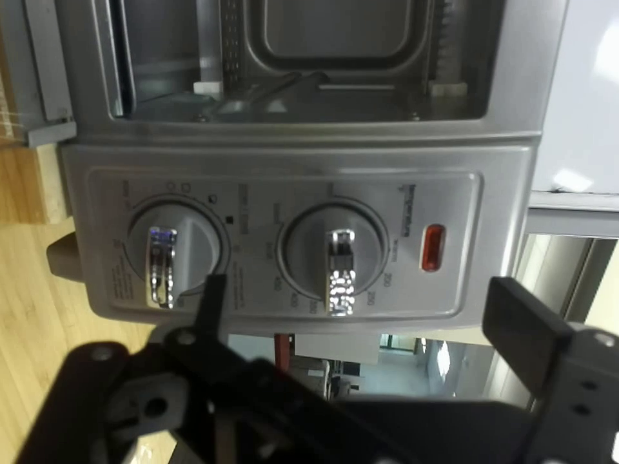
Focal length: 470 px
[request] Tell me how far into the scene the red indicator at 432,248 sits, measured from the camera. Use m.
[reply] About 0.182 m
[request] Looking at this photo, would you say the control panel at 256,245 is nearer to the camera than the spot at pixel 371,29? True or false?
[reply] True
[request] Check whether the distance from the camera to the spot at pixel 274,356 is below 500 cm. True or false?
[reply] True
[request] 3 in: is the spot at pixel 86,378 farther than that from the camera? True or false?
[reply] True
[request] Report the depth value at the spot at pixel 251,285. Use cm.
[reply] About 18.4 cm
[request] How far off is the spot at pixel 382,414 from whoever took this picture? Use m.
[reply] About 0.091 m
